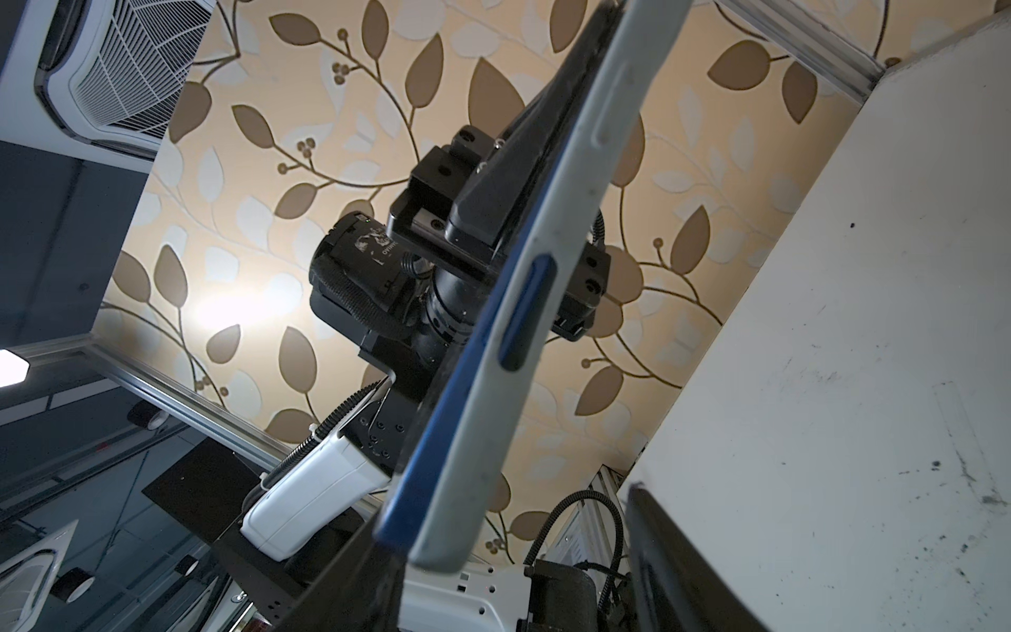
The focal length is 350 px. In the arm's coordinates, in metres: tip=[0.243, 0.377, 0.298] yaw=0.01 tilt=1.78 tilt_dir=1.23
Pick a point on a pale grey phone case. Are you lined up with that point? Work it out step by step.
Pale grey phone case: at (492, 437)
Where the gripper would land if lowered straight down: below the picture
Error right in the picture ~ 0.023 m
Error up in the picture ~ -0.027 m, after correcting for the viewing angle (in raw pixels, the point is above the landing spot)
Picture right, in the arm's axes = (cos(yaw), sin(yaw)) = (cos(0.01), sin(0.01)) = (1.000, 0.010)
Picture up, in the arm's axes = (-sin(yaw), cos(yaw)) = (-0.010, 1.000)
Move = error right * picture right + error up * picture up = 0.023 * (1.000, 0.010) + (-0.027) * (-0.010, 1.000) = (0.023, -0.027) m
Target = tip + move = (0.243, 0.377) + (0.023, -0.027) = (0.266, 0.350) m
Length of the move = sqrt(0.023**2 + (-0.027)**2) = 0.035 m
Lined up (within 0.02 m)? 0.035 >= 0.02, so no
